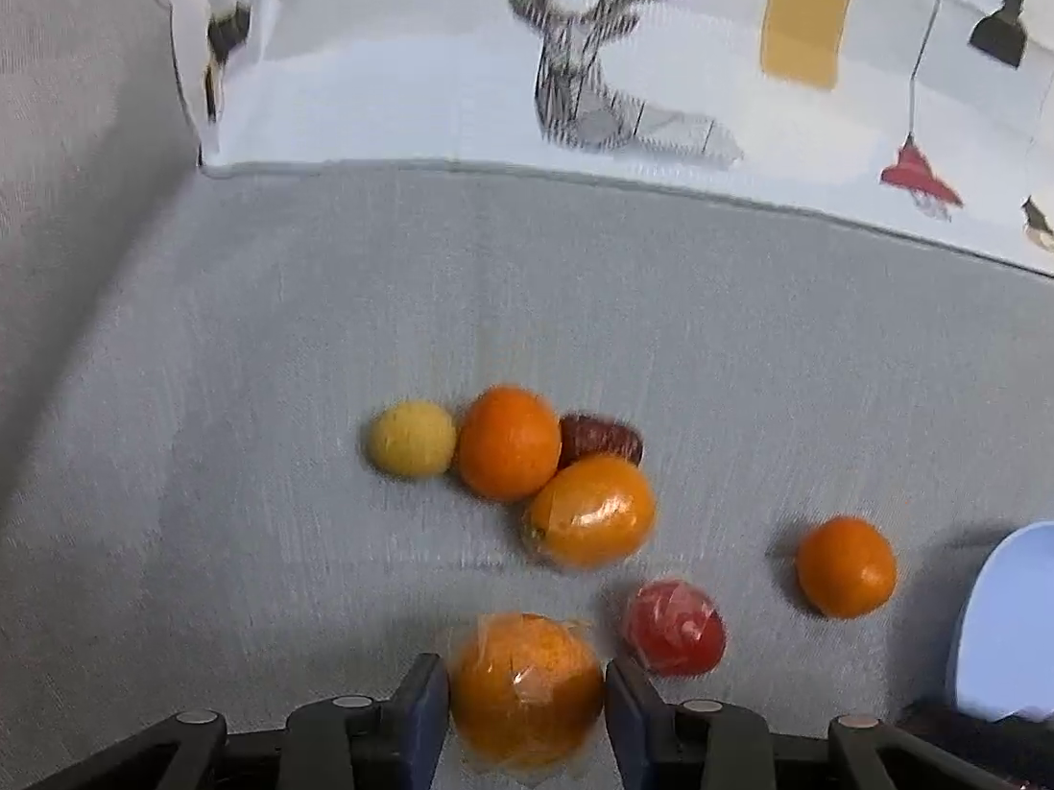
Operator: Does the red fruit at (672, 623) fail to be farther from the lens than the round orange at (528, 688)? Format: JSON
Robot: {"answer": "no"}
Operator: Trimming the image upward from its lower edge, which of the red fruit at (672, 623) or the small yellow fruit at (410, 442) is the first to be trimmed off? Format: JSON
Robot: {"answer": "the red fruit"}
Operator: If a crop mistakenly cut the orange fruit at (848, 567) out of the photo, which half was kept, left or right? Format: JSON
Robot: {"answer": "left"}
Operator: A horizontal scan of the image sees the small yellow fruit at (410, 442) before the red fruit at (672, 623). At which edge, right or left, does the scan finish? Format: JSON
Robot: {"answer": "right"}
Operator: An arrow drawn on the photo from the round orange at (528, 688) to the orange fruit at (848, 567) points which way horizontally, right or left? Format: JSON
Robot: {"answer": "right"}
